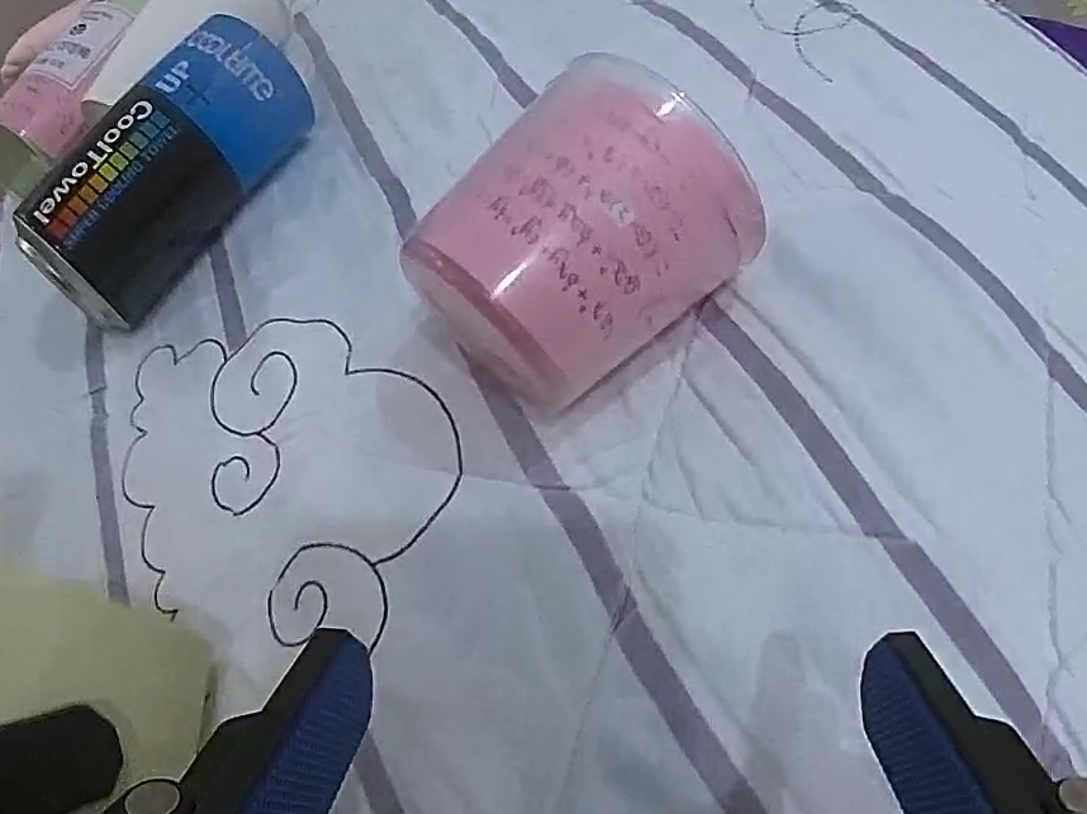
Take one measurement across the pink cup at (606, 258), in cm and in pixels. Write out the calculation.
Real size ≈ 6.0 cm
Endpoints: (493, 145), (673, 325)
Size in pixels = √((673 - 493)² + (325 - 145)²) = 255 px
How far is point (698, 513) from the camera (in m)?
0.177
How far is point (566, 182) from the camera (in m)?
0.162
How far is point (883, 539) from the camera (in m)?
0.166
